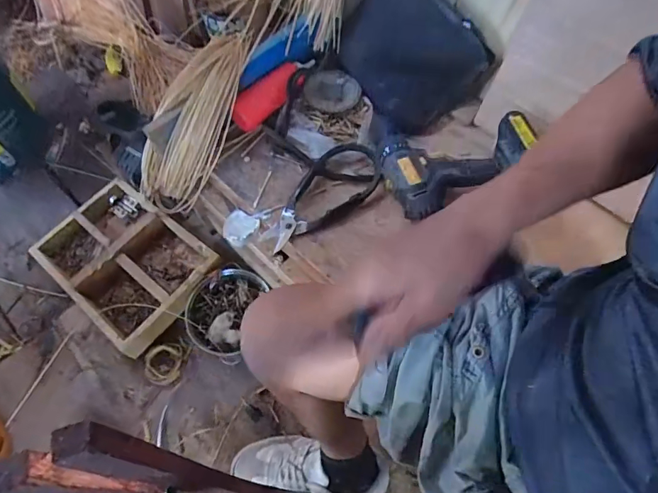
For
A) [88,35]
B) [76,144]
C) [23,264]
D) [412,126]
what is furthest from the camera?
[88,35]

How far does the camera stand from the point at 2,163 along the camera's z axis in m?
1.047

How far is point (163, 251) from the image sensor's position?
0.933 metres

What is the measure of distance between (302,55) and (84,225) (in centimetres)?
61.1

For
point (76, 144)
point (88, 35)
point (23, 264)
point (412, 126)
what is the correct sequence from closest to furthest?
point (412, 126), point (23, 264), point (76, 144), point (88, 35)

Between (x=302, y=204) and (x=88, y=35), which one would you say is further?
(x=88, y=35)

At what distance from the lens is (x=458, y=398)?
0.401m

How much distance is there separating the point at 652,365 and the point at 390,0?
0.612m

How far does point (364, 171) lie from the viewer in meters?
0.673

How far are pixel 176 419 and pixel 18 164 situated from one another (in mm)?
784

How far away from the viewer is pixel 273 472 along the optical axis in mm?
678

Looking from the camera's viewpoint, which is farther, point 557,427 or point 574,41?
point 574,41

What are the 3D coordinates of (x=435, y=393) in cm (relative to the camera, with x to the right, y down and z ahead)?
(10.1, 13.9, 40.4)

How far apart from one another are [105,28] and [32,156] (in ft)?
2.156

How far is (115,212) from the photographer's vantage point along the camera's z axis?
0.978 meters

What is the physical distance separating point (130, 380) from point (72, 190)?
542 millimetres

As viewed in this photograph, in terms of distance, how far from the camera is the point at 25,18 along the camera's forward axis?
1.509 metres

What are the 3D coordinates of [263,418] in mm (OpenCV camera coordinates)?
(-119, 312, 772)

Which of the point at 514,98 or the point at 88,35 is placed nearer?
the point at 514,98

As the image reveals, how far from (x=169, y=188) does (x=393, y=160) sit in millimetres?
384

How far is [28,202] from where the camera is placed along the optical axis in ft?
3.476

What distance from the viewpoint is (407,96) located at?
71.5cm

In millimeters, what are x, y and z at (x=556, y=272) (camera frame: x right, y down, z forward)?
(250, 28, 468)
